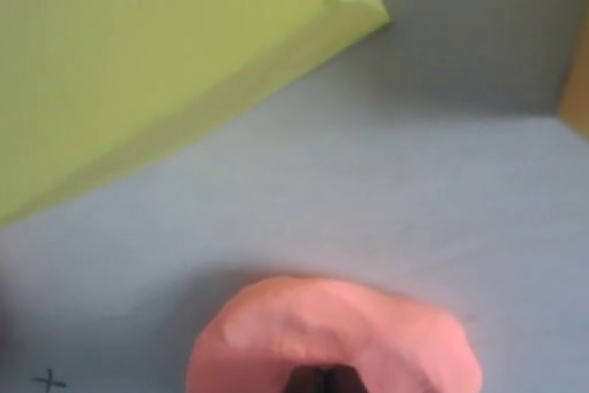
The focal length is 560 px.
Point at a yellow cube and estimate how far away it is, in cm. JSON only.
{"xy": [78, 91], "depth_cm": 6.7}
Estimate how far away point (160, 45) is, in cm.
6.5
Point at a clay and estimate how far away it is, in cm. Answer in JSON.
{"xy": [408, 350], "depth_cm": 12.0}
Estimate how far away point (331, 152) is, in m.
0.126
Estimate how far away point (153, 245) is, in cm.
14.1
